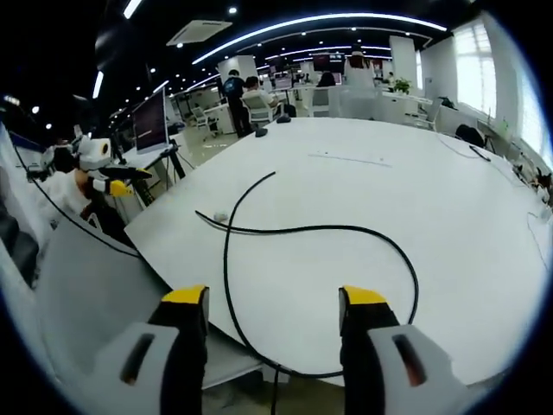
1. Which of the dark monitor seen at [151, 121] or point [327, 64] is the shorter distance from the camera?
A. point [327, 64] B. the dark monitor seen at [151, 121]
B.
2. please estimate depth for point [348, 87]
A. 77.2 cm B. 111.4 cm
B.
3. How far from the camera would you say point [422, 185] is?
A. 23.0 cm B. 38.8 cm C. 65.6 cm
B.
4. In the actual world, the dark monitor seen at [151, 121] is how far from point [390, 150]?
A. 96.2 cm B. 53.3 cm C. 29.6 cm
A.
